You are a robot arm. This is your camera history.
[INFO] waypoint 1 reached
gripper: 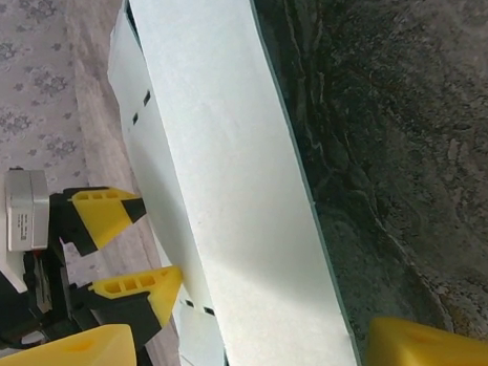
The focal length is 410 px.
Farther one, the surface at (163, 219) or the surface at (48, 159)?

The surface at (48, 159).

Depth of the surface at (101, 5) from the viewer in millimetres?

About 370 millimetres.

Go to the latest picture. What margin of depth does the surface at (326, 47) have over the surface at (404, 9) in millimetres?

About 27 millimetres.

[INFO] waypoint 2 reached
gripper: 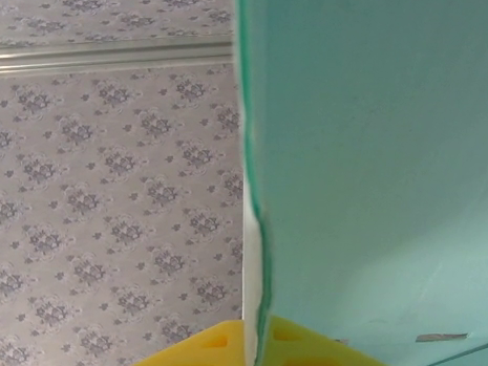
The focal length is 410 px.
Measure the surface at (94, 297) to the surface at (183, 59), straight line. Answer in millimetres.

About 423 millimetres.

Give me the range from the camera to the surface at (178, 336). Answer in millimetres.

About 675 millimetres.

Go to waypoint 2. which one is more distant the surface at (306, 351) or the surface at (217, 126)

The surface at (217, 126).

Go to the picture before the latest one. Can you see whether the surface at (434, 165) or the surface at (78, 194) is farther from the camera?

The surface at (78, 194).

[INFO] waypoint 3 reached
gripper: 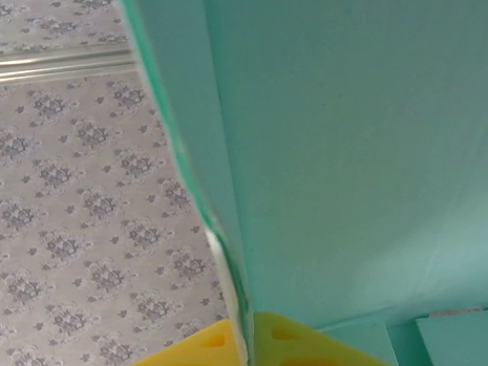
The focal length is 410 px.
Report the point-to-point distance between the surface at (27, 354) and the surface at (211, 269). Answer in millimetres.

About 309 millimetres.

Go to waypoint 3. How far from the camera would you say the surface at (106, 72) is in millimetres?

About 680 millimetres.

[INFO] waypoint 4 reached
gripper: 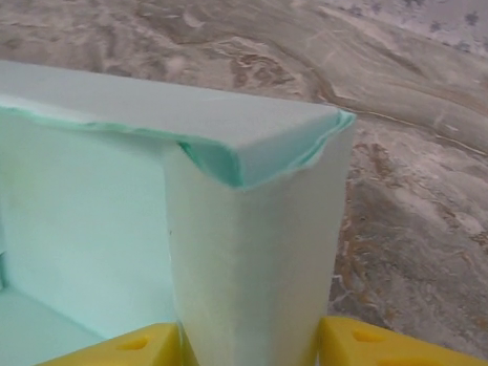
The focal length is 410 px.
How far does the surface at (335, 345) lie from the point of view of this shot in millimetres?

About 80 millimetres.

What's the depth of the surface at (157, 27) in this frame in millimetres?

About 375 millimetres.

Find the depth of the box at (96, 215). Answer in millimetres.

About 133 millimetres.

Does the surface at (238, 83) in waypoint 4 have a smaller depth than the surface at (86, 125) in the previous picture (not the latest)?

Yes.

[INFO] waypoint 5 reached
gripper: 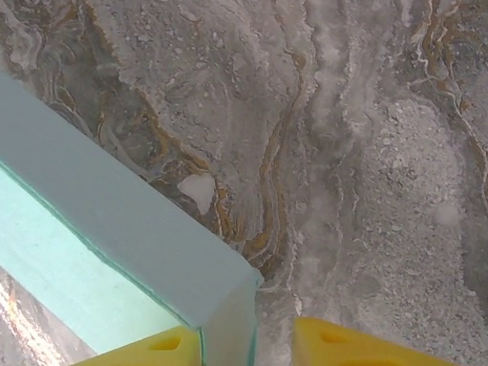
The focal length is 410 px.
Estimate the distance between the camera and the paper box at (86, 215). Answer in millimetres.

About 99 millimetres.

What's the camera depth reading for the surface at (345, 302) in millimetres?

About 200 millimetres.

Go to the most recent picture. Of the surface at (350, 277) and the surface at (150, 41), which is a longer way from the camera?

The surface at (150, 41).

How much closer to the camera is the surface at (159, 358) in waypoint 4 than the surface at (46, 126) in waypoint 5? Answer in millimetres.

43 millimetres.

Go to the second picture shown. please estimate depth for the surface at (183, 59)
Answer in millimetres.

About 703 millimetres.

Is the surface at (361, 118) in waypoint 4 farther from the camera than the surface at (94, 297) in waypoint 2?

No.

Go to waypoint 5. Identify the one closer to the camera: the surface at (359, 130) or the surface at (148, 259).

The surface at (148, 259).

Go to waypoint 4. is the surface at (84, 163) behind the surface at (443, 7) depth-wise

No.

